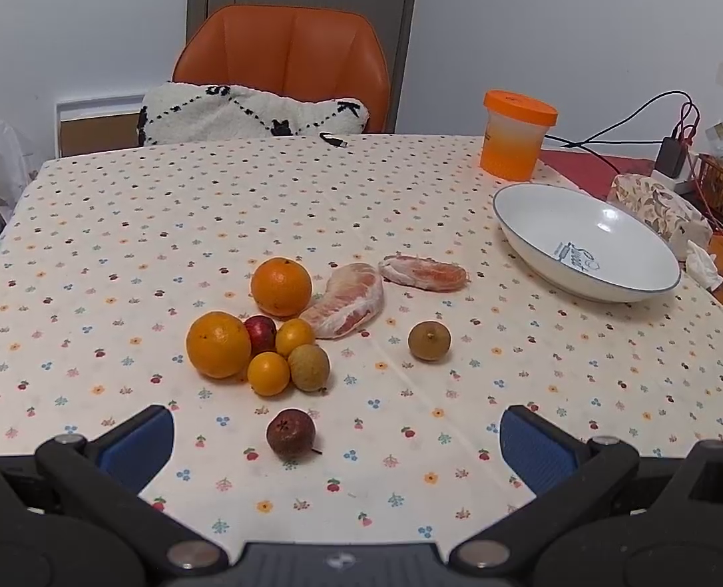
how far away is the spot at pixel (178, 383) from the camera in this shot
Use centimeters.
27.7 centimeters.
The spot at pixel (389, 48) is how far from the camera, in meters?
1.833 meters.
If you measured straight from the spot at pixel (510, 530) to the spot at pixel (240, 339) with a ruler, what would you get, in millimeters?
230 millimeters.
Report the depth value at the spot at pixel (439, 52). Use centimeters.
166.8 centimeters.
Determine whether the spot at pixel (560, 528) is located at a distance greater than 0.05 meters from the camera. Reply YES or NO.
YES.
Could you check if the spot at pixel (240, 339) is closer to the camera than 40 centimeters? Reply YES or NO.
YES.
